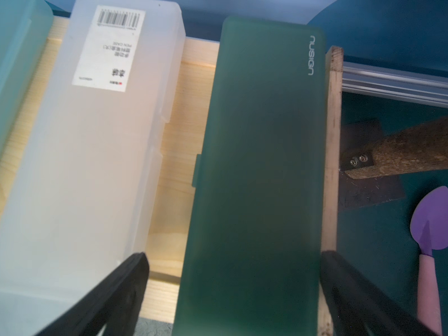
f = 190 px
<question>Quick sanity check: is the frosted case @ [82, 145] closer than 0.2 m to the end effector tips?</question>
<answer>Yes.</answer>
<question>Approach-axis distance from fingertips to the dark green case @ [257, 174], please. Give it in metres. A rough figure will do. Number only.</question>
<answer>0.03</answer>
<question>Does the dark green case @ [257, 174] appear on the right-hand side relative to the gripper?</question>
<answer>Yes.</answer>
